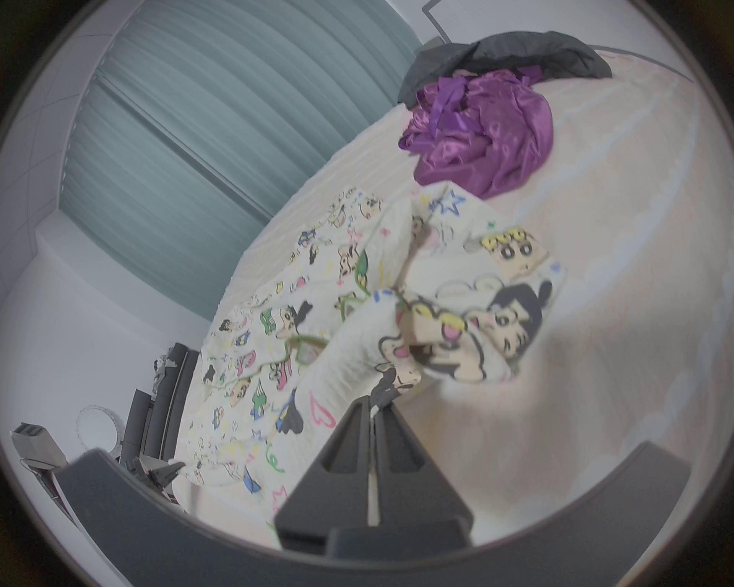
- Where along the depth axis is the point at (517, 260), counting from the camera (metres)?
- Around 0.098 metres
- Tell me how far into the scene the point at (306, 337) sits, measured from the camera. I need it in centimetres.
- Around 16.2 centimetres
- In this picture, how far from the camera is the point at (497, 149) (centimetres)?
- Around 13.5 centimetres
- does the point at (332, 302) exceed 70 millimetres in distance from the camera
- Yep
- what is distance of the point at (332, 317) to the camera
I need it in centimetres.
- Around 17.3 centimetres
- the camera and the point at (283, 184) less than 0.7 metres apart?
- Nope
